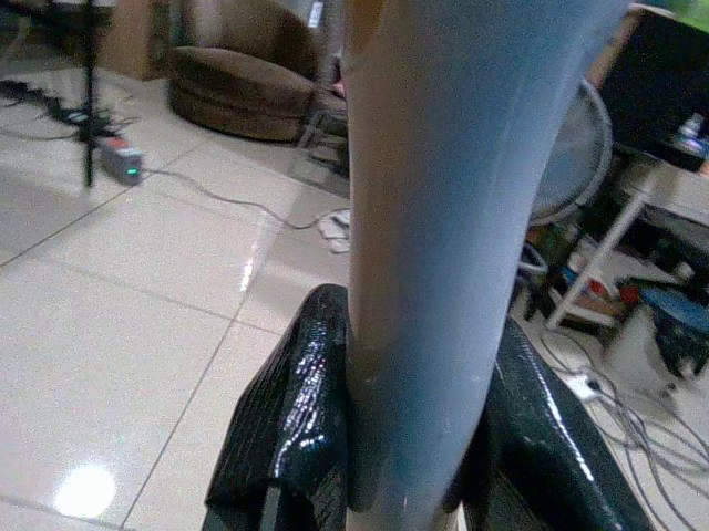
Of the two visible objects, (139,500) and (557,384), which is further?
(139,500)

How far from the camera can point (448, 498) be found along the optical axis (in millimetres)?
67

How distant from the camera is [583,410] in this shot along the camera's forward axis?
0.061 metres

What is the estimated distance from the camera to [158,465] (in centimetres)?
73.7

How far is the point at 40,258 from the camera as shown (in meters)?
1.007

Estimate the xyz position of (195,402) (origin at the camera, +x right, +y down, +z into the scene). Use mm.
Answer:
(-303, 250, 846)

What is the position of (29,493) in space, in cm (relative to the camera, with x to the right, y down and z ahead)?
(-47.1, 32.3, 65.1)

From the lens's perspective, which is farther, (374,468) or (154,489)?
(154,489)

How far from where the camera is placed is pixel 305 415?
2.22 inches

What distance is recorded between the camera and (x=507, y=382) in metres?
0.062

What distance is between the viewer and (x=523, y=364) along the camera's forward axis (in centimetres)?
6.5

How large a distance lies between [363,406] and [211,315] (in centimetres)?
103.6

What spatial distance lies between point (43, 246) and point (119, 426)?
1.742ft

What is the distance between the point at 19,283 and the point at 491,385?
1123 mm

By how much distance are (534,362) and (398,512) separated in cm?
3.0

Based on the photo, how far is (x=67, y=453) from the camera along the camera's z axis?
709 mm

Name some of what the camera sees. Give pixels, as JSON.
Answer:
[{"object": "handle", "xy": [443, 220]}]

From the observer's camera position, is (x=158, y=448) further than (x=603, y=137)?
No
